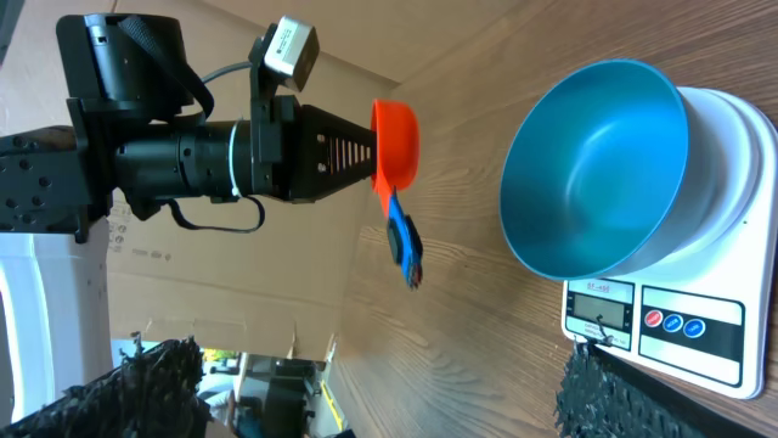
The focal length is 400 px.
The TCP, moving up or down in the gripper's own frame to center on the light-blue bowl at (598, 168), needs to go 35 millimeters down.
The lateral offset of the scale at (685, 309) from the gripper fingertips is 214 millimeters to the right.
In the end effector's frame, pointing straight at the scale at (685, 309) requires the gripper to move down.
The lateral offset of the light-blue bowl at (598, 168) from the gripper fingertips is 189 millimeters to the right.
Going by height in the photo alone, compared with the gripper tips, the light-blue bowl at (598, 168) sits higher.
